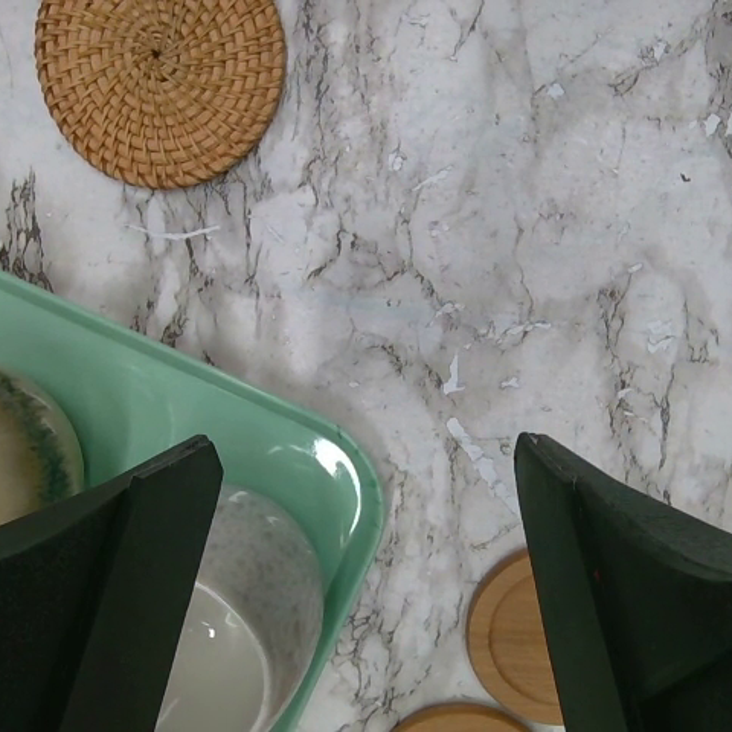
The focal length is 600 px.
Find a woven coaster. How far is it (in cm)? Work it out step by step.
Position in the image: (163, 87)
Edge pixels: (44, 94), (279, 94)
Apparent size = 279 - 44 = 235 px
Actual size ≈ 10.3 cm
Depth = focal length · actual size / apparent size = 600 · 10.3 / 235 = 26.3 cm
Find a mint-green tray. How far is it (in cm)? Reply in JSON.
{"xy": [133, 395], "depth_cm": 27.1}
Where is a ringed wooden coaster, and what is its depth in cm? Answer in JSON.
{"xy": [505, 632], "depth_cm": 27.6}
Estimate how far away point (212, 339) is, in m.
0.271
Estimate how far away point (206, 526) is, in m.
0.141
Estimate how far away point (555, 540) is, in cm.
11.7
